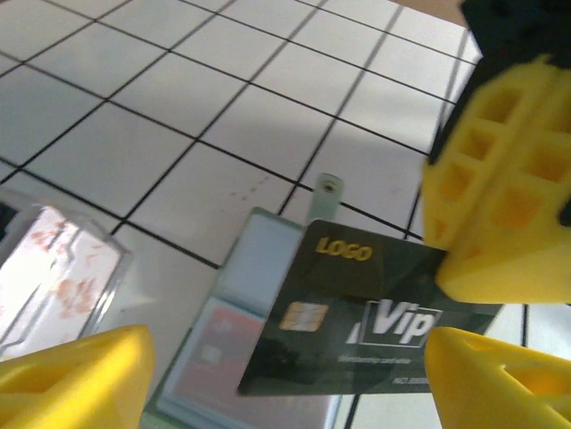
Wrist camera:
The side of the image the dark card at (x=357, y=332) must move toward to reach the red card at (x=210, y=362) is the left.
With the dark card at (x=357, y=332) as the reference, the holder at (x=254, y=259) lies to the left in the picture.
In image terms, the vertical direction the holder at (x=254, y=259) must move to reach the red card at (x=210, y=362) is down.
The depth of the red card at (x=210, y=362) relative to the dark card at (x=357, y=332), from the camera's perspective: farther.
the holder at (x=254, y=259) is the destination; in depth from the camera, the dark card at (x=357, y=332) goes farther
